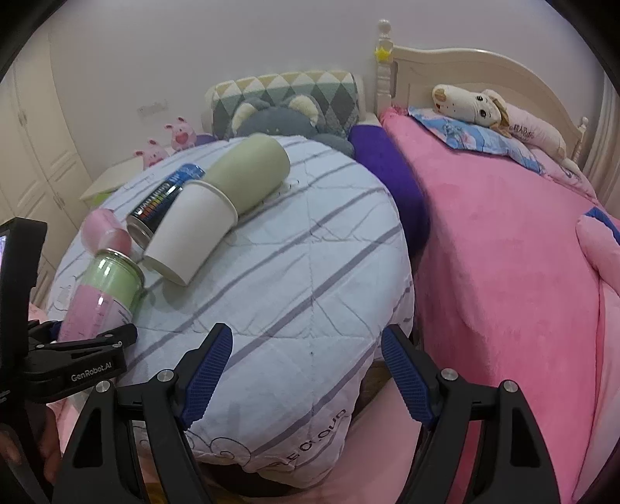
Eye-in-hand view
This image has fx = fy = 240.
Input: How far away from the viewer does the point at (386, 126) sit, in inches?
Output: ~35.1 in
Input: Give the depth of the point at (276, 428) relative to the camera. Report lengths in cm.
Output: ~14.1 cm
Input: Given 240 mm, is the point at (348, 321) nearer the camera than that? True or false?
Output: true
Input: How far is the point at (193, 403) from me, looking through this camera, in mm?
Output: ~67 mm
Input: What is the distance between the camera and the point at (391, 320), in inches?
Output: ~8.5 in
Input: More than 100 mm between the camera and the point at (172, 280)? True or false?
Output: true
